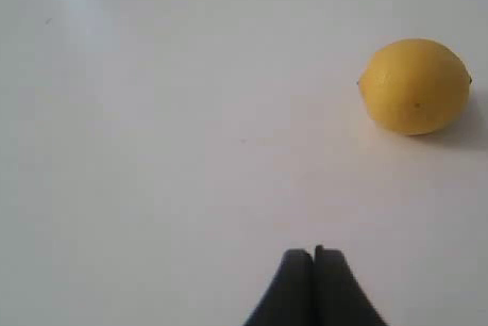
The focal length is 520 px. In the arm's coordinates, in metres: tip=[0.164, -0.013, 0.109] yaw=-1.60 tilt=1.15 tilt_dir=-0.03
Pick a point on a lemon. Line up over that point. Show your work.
Lemon: pixel (415, 85)
Going straight down, the gripper lands: below the image
Error right in the image ≈ 0.057 m
Error up in the image ≈ 0.160 m
Image right, in the arm's axes = (cos(yaw), sin(yaw)) = (cos(-1.60), sin(-1.60)) = (-0.029, -1.000)
Image up, in the arm's axes = (-sin(yaw), cos(yaw)) = (1.000, -0.029)
Move = error right × image right + error up × image up = 0.057 × (-0.029, -1.000) + 0.160 × (1.000, -0.029) = (0.158, -0.062) m
Target = tip + move = (0.164, -0.013) + (0.158, -0.062) = (0.322, -0.075) m
Length of the move = √(0.158² + (-0.062)²) = 0.170 m
Lined up already (within 0.02 m)? 0.170 ≥ 0.02, so no
